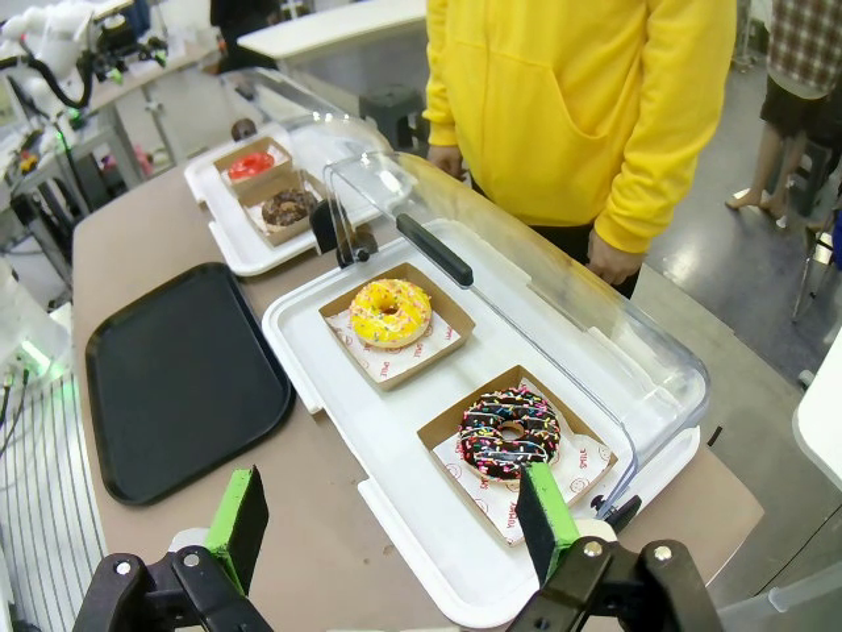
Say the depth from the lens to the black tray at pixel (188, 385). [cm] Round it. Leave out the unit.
58
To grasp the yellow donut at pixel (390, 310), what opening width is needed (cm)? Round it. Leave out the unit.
9
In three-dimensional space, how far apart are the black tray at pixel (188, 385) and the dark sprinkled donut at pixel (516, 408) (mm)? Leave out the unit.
416
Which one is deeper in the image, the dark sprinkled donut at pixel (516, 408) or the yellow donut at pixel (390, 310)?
yellow donut
